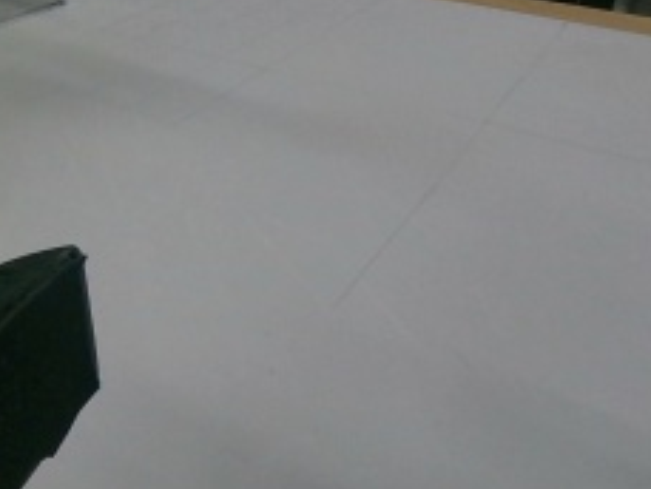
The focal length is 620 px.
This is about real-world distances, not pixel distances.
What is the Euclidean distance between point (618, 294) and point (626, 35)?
~231 mm.

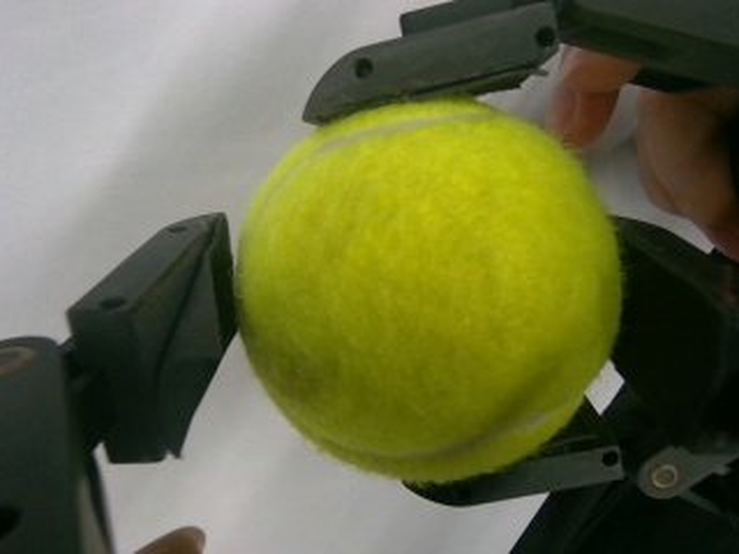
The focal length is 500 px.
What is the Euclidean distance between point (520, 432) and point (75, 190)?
~133 mm.

